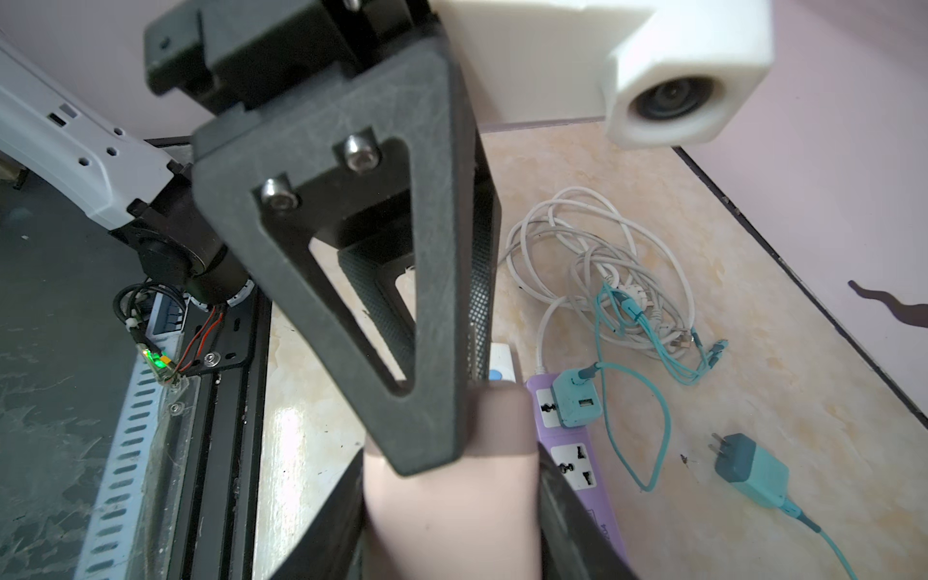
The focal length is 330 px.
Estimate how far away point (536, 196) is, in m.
0.526
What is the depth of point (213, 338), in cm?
36.2
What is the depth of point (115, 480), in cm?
29.3
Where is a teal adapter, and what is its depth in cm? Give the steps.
Location: (574, 398)
Edge pixels: (554, 402), (597, 393)
Size in pixels = sqrt((597 - 554)**2 + (402 - 393)**2) = 44 px
Physical size ~ 4.0 cm
Distance from the camera = focal length * physical size / size in pixels = 330 * 4.0 / 44 = 30.0 cm
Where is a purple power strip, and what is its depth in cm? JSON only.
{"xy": [572, 451], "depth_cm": 30.1}
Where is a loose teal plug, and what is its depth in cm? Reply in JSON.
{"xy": [748, 470], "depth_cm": 30.5}
